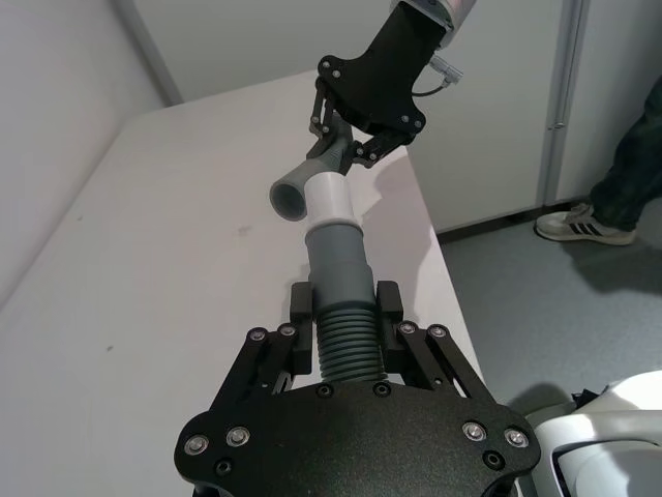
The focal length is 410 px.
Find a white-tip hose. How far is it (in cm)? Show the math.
Position in the image: (327, 188)
Opposite edges: (306, 203), (349, 198)
Size in pixels = sqrt((349 - 306)^2 + (203 - 198)^2) = 43 px
True size ≈ 2.0 cm
Depth = focal length * true size / size in pixels = 410 * 2.0 / 43 = 19.1 cm
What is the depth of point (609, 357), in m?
0.968
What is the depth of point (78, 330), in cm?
39.5
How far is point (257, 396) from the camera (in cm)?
13.1
